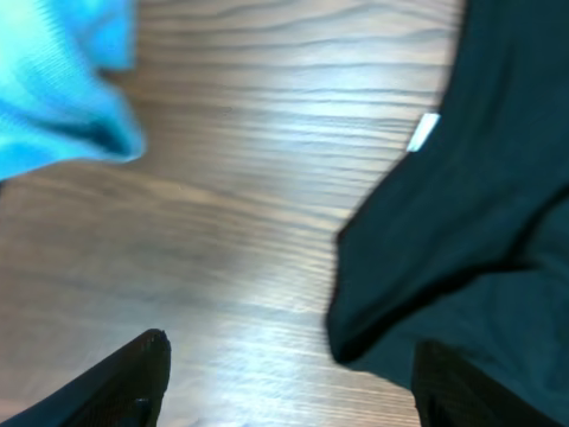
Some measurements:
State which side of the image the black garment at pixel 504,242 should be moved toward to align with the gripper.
Left.
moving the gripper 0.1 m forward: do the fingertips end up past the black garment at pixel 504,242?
Nope.
